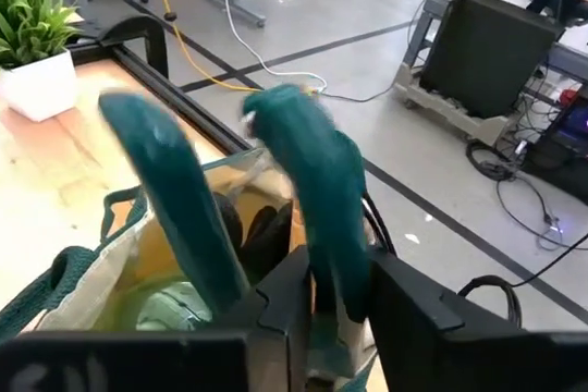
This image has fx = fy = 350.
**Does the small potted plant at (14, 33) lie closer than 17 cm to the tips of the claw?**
no

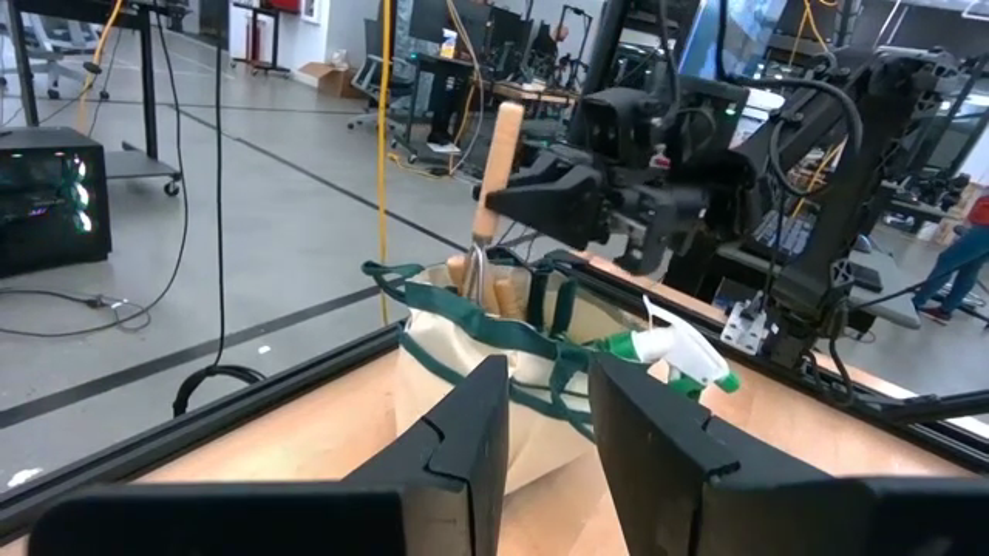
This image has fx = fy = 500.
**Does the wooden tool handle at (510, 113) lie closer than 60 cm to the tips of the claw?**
yes

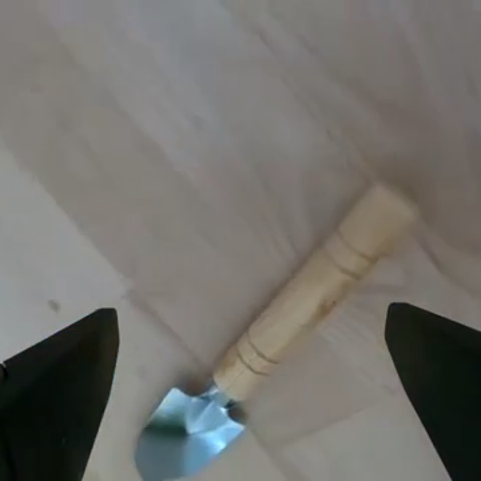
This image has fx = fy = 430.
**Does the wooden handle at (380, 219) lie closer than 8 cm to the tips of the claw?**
yes

